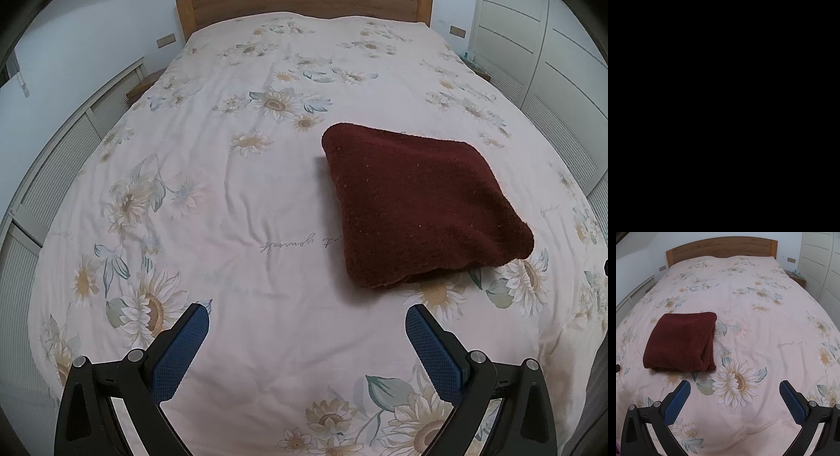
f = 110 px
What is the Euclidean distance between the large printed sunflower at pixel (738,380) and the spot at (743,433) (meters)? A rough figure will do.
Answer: 0.15 m
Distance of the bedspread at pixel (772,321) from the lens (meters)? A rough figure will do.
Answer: 0.40 m
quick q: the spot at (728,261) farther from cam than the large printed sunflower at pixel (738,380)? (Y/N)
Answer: Y
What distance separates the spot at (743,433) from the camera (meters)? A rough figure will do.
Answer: 0.19 m
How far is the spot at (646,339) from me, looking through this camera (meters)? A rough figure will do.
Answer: 0.41 m
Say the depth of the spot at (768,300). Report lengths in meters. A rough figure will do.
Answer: 0.50 m
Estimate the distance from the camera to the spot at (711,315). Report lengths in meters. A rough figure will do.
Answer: 0.35 m
